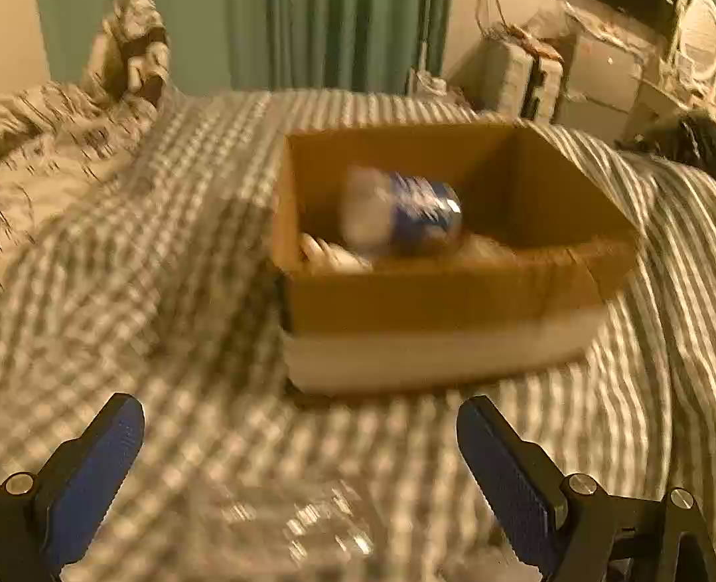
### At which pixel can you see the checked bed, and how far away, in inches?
<196, 295>, 12 inches

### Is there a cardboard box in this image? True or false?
True

